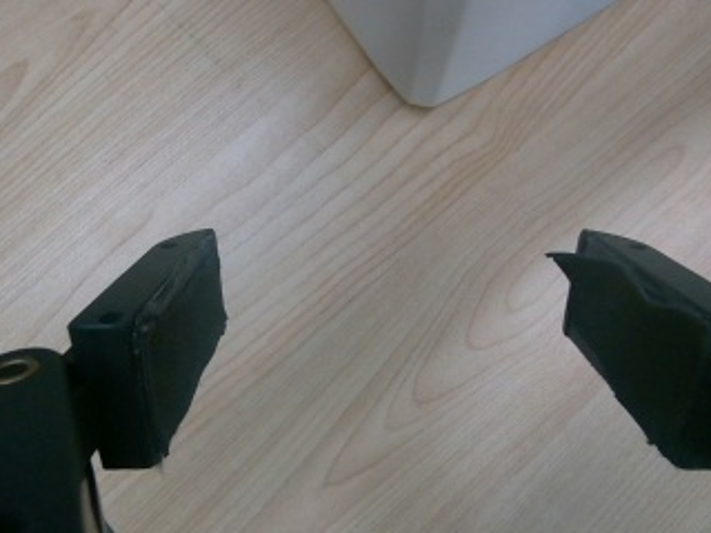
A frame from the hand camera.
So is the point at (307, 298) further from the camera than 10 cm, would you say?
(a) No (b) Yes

(b) Yes

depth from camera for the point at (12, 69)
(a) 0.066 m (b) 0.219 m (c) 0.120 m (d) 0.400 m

(b) 0.219 m

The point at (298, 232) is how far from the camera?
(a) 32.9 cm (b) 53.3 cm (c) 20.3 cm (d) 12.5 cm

(c) 20.3 cm

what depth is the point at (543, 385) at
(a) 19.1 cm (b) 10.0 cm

(a) 19.1 cm

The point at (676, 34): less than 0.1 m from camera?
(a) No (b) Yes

(a) No

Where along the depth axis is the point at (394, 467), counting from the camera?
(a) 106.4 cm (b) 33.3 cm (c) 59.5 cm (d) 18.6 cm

(d) 18.6 cm

